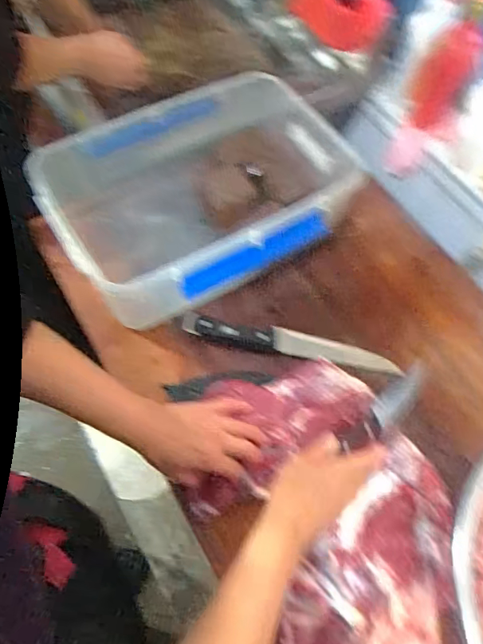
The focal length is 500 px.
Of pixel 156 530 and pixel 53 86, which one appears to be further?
pixel 156 530

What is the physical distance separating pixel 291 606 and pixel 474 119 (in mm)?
870

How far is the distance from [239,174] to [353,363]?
0.374 m

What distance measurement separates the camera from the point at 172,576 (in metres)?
1.180

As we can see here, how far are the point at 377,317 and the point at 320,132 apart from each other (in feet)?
0.982

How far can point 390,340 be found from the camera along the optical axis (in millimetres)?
747

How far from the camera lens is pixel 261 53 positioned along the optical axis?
1138mm

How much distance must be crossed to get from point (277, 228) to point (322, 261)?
14.1cm

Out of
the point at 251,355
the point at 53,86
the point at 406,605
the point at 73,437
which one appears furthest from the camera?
the point at 73,437

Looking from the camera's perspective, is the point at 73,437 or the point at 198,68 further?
the point at 73,437

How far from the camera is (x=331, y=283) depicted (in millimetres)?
776

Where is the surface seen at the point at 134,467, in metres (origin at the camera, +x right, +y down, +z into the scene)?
(-0.282, 0.383, 1.311)

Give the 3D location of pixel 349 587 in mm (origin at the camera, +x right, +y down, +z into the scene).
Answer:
(117, 288, 539)

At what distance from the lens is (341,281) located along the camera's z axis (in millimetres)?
776

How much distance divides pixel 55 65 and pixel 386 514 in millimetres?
834

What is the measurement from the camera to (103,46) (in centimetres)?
81.6

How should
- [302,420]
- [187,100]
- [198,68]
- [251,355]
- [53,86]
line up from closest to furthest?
[302,420], [251,355], [187,100], [53,86], [198,68]

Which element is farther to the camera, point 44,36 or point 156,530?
point 156,530

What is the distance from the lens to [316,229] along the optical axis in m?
0.700

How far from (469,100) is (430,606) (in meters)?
0.835

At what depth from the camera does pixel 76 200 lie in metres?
0.786

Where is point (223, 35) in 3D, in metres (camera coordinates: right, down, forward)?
(-0.042, -0.664, 1.154)

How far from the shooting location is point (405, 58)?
973 millimetres
